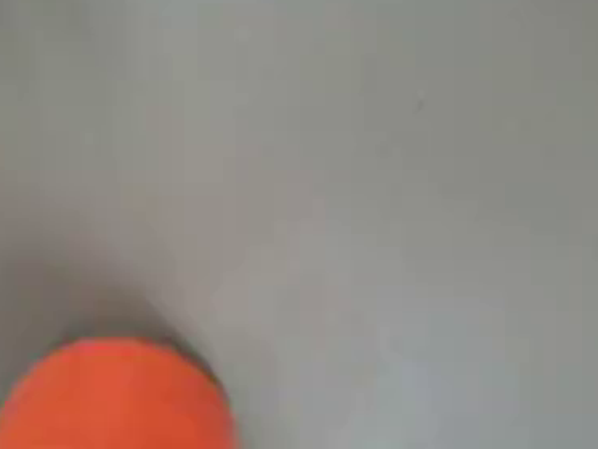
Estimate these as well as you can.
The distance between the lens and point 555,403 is 0.47 m.
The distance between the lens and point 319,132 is 0.41 m.
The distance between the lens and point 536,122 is 0.43 m.
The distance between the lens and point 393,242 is 0.43 m.
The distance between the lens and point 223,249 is 0.42 m.
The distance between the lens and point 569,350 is 0.47 m.
